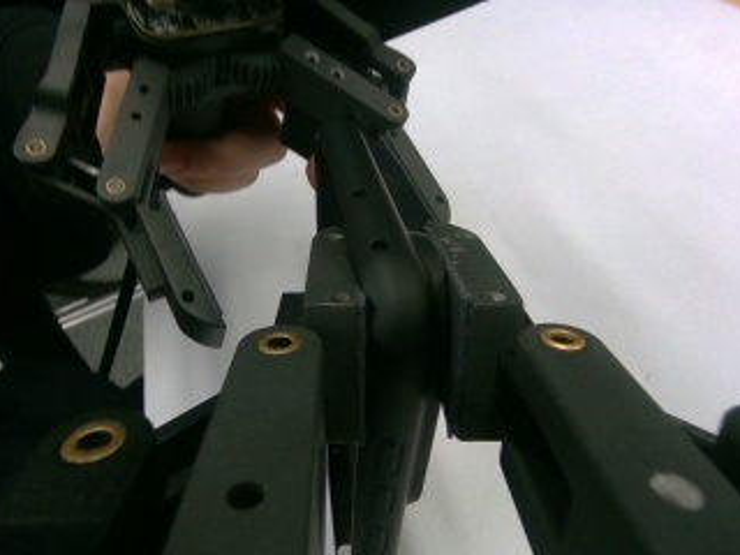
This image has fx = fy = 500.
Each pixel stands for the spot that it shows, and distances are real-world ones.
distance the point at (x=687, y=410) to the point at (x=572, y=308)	68 mm
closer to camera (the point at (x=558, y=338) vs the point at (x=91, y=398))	the point at (x=558, y=338)
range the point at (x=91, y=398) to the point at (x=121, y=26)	248 mm
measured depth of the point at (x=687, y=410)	217 mm
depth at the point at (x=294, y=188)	387 mm
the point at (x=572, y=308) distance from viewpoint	262 mm
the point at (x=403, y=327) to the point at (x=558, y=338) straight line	24 mm
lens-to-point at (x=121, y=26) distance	154 mm
